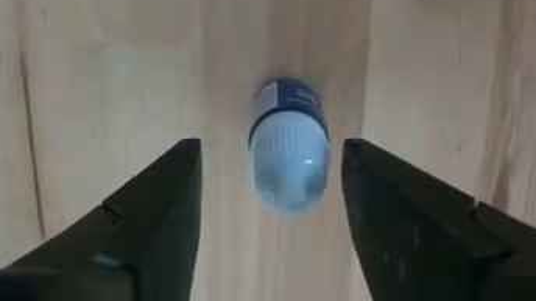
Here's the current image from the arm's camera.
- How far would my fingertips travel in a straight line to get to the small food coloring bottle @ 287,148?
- 0.5 centimeters.
